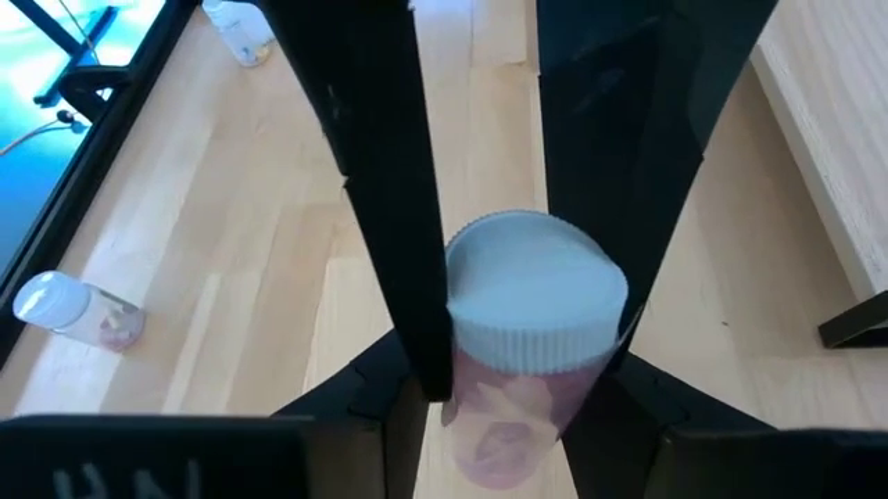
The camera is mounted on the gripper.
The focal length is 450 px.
If you cut the photo vertically between the white-capped bottle at pixel (60, 304) and the pink bottle at pixel (534, 279), would the pink bottle at pixel (534, 279) be on the left-hand piece? No.
If the white-capped bottle at pixel (60, 304) and the pink bottle at pixel (534, 279) swapped places, which one would move leftward in the picture, the white-capped bottle at pixel (60, 304) or the pink bottle at pixel (534, 279)? The pink bottle.
A robot reported the pink bottle at pixel (534, 279) as the less distant object compared with the white-capped bottle at pixel (60, 304). Was that report accurate? Yes.
